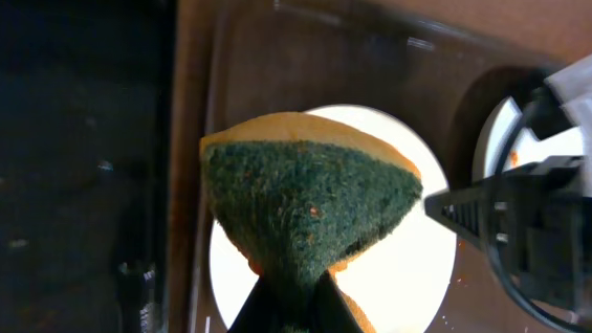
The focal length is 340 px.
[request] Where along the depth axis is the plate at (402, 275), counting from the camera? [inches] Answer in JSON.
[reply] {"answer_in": 10.7}
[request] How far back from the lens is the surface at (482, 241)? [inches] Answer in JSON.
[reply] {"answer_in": 9.1}
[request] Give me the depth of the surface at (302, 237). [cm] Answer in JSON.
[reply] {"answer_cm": 7.6}
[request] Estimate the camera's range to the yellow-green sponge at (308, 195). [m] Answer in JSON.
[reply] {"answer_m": 0.076}
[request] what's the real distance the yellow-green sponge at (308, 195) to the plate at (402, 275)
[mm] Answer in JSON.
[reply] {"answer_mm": 228}
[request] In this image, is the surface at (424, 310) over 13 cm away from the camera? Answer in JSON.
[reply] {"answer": true}
